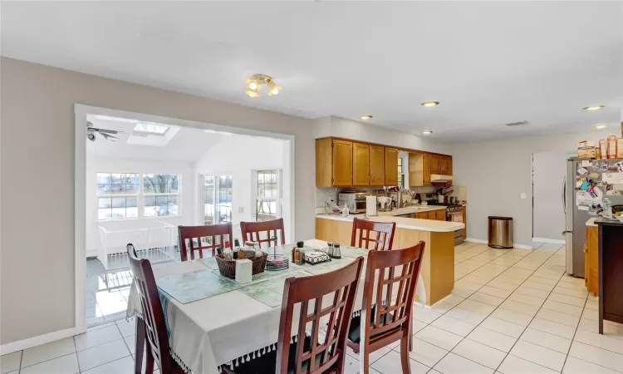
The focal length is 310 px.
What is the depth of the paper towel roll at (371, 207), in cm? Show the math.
Opposite edges: (371, 195), (371, 216)
Actual size ~ 31.6 cm
Size in pixels = 216 - 195 = 21 px
Distance = focal length * actual size / size in pixels = 310 * 31.6 / 21 = 466.5 cm
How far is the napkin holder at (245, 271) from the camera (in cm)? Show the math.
Opposite edges: (243, 258), (243, 284)
Actual size ~ 15.3 cm
Size in pixels = 284 - 258 = 26 px
Distance = focal length * actual size / size in pixels = 310 * 15.3 / 26 = 182.4 cm
